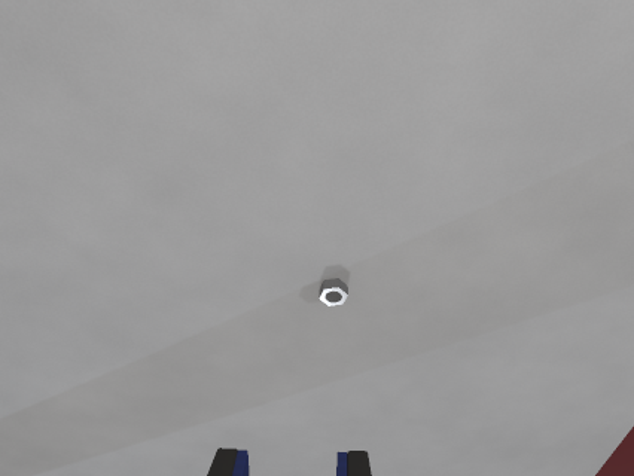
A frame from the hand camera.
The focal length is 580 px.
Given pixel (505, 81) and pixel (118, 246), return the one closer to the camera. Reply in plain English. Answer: It's pixel (505, 81).
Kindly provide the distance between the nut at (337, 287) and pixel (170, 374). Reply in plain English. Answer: approx 9.6 cm
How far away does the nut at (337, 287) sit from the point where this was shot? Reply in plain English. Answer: The depth is 21.3 cm.
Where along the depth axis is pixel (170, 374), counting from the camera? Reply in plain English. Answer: Close to 25.9 cm.
